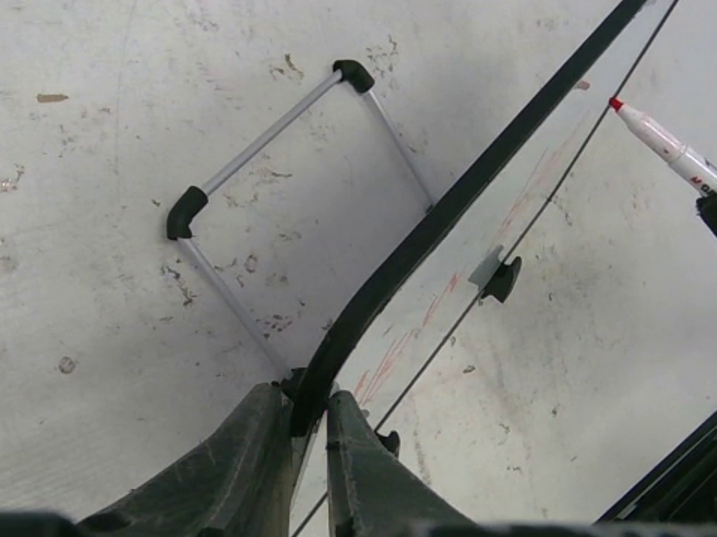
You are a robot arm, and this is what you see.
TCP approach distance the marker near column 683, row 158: 12.4 centimeters
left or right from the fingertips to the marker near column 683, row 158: right
